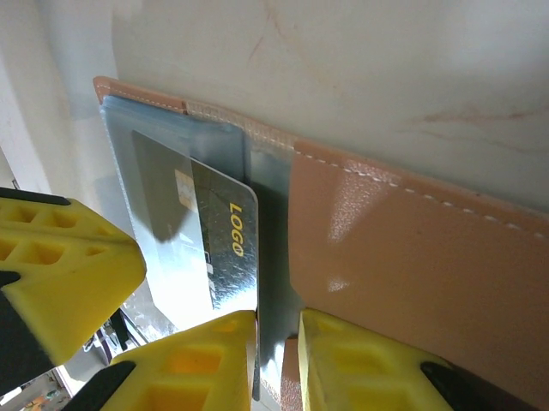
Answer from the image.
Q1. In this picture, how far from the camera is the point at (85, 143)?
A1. Its depth is about 194 mm.

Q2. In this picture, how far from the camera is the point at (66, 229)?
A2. Its depth is about 118 mm.

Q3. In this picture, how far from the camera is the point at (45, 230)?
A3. Its depth is about 114 mm.

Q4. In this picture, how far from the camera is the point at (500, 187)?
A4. Its depth is about 50 mm.

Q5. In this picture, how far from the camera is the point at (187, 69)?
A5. Its depth is about 96 mm.

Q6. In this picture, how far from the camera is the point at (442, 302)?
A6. Its depth is about 62 mm.

